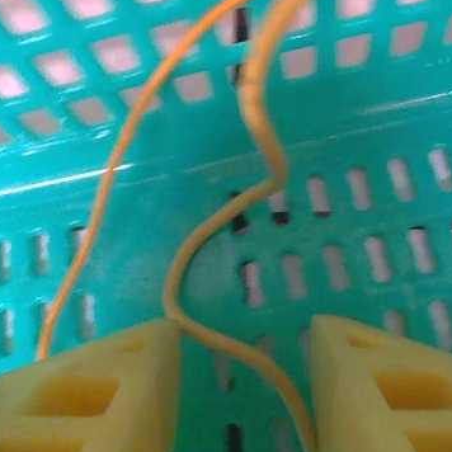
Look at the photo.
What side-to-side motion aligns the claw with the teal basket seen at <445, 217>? 4.2 centimeters to the right
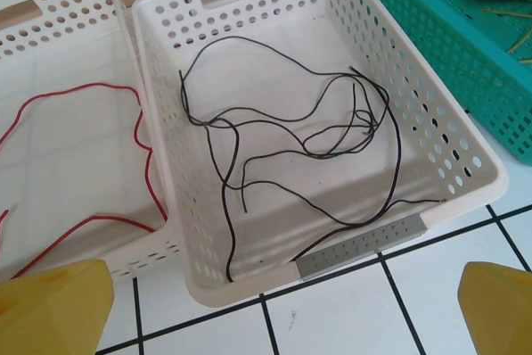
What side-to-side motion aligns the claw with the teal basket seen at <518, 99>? 17.0 centimeters to the right
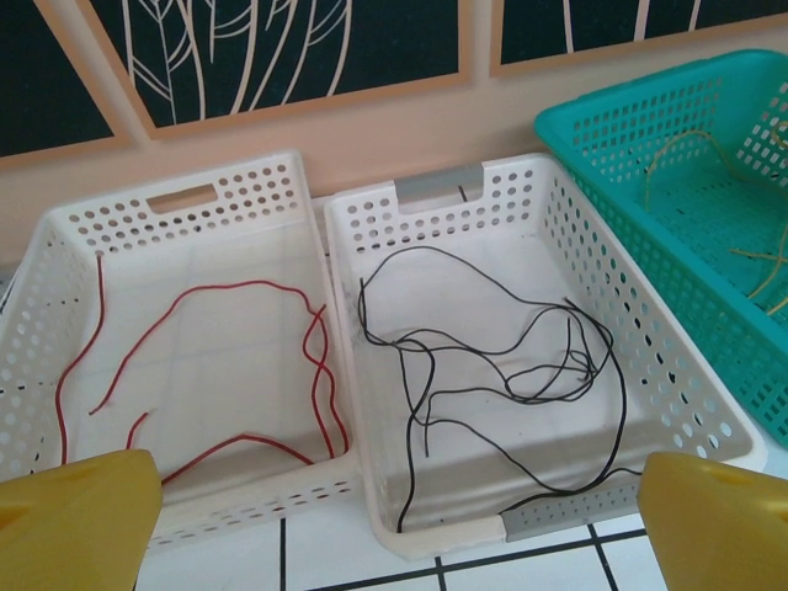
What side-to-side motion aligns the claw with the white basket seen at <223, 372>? 14.6 centimeters to the left
